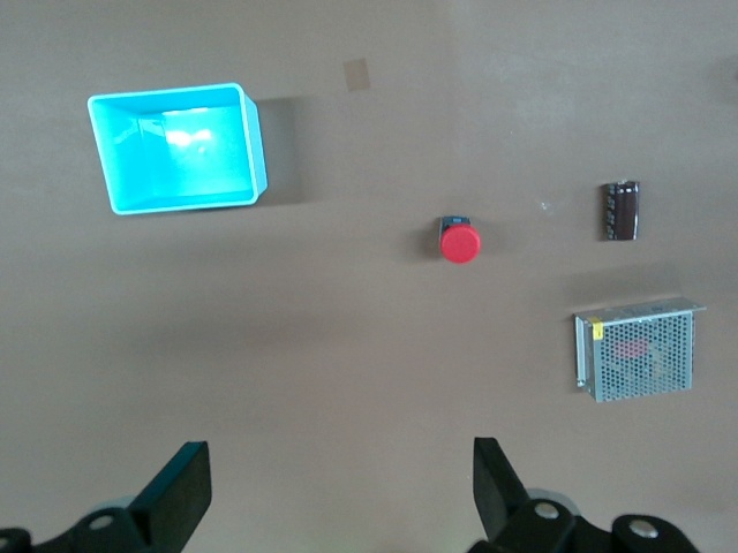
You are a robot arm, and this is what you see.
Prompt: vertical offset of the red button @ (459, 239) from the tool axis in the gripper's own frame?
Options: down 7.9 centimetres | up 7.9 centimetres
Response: up 7.9 centimetres

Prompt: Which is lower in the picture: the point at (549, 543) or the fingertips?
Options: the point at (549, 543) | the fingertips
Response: the point at (549, 543)

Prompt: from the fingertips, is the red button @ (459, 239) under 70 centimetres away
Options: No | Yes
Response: Yes

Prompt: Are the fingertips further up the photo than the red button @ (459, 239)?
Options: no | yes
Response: no

